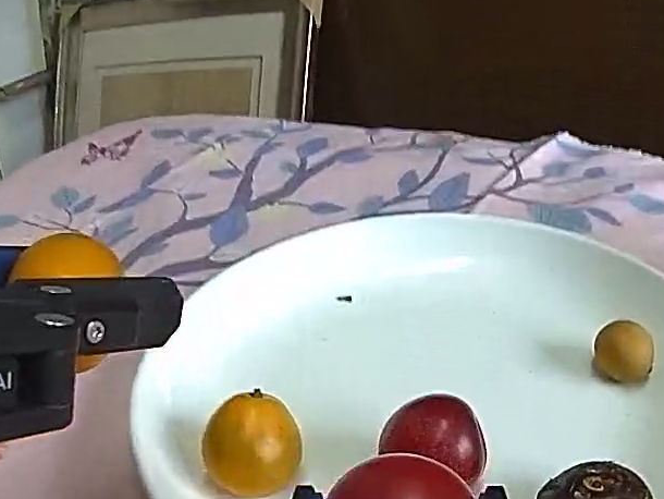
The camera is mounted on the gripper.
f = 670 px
With the plate @ (345, 319) as the goal, is the required motion of the small tan fruit @ (624, 354) to the left or to the right in the image?
Options: left | right
Answer:
left
With respect to the image's vertical axis, is the plate @ (345, 319) displaced down or up from the yellow fruit @ (248, 438)?
Options: up | down
Answer:
up
Is the yellow fruit @ (248, 438) thinner than 6.2 centimetres in width?
Options: Yes | No
Answer:
Yes
left or right: which way does the yellow fruit @ (248, 438) go to reach the small tan fruit @ (624, 354)?
Options: right | left
Answer:
right
